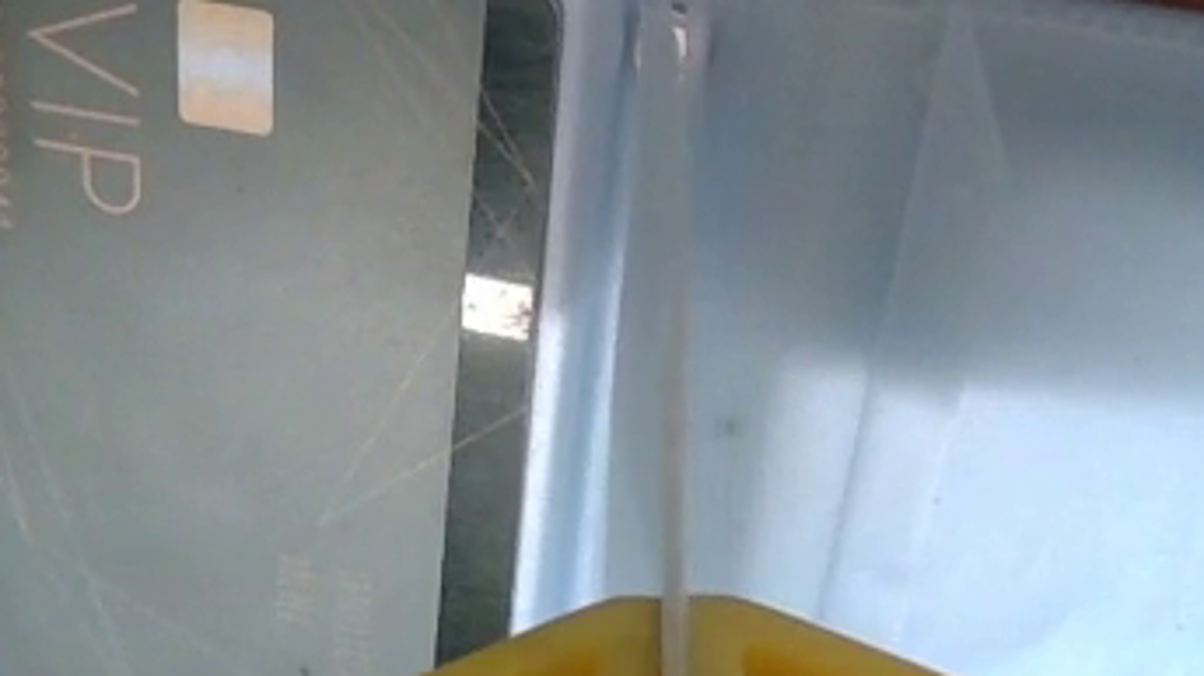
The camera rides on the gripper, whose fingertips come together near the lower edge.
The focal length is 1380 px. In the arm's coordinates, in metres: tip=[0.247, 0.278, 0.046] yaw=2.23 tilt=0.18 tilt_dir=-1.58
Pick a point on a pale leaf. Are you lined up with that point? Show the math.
Pale leaf: at (673, 302)
Where the gripper would land: (722, 420)
Offset right in the image: about -0.005 m
Offset up in the image: about 0.011 m
Image right, in the arm's axes = (cos(yaw), sin(yaw)) = (cos(2.23), sin(2.23)) = (-0.612, 0.790)
Image up, in the arm's axes = (-sin(yaw), cos(yaw)) = (-0.790, -0.612)
Move = offset right * image right + offset up * image up = -0.005 * (-0.612, 0.790) + 0.011 * (-0.790, -0.612) = (-0.006, -0.011) m
Target = tip + move = (0.247, 0.278) + (-0.006, -0.011) = (0.241, 0.267) m
Length of the move = sqrt((-0.006)^2 + (-0.011)^2) = 0.013 m
Lined up (within 0.02 m)? 0.013 < 0.02, so yes
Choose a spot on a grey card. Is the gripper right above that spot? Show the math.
Grey card: at (215, 341)
Where the gripper would land: (722, 420)
Offset right in the image: about -0.046 m
Offset up in the image: about 0.006 m
Image right, in the arm's axes = (cos(yaw), sin(yaw)) = (cos(2.23), sin(2.23)) = (-0.612, 0.790)
Image up, in the arm's axes = (-sin(yaw), cos(yaw)) = (-0.790, -0.612)
Move = offset right * image right + offset up * image up = -0.046 * (-0.612, 0.790) + 0.006 * (-0.790, -0.612) = (0.023, -0.040) m
Target = tip + move = (0.247, 0.278) + (0.023, -0.040) = (0.270, 0.238) m
Length of the move = sqrt(0.023^2 + (-0.040)^2) = 0.046 m
Lined up (within 0.02 m)? 0.046 >= 0.02, so no
